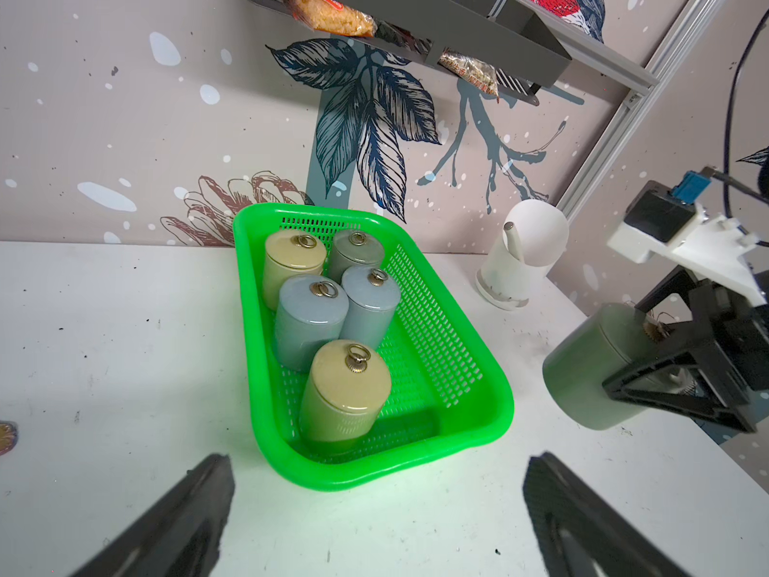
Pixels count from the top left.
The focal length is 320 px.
how far forward must the claw go to be level with the grey tea canister seen at (314, 301)
Use millimetres. Answer: 249 millimeters
find the forward offset of the green basket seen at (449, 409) from the fingertips along the tool axis
Use millimetres. Answer: 228 millimeters
Looking down the gripper's axis, how far ahead of the tips is the iridescent utensil, in millimetres? Answer: 122 millimeters
Is it a move to the right to line the TCP up with the iridescent utensil? Reply YES or NO. Answer: NO
distance left right from fingers to the grey tea canister seen at (314, 301), in millimetres? Answer: 73 millimeters left
What left-right shift would put the TCP in line with the green basket, in millimetres? Answer: 85 millimeters right
